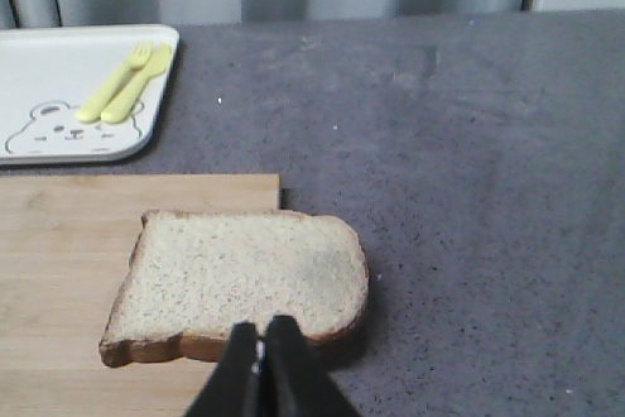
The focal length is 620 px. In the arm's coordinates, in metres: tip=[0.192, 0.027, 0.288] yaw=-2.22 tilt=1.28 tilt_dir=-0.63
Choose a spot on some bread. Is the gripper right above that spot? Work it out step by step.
Bread: pixel (239, 282)
Where the gripper would land: below the picture
Gap right in the picture ~ -0.028 m
Gap up in the picture ~ 0.174 m
Picture right, in the arm's axes = (cos(yaw), sin(yaw)) = (cos(-2.22), sin(-2.22)) = (-0.605, -0.797)
Picture up, in the arm's axes = (-sin(yaw), cos(yaw)) = (0.797, -0.605)
Move = gap right * picture right + gap up * picture up = -0.028 * (-0.605, -0.797) + 0.174 * (0.797, -0.605) = (0.156, -0.083) m
Goal = tip + move = (0.192, 0.027) + (0.156, -0.083) = (0.348, -0.056) m
Length of the move = sqrt(0.156**2 + (-0.083)**2) = 0.177 m
Lined up (within 0.02 m)? 0.177 >= 0.02, so no
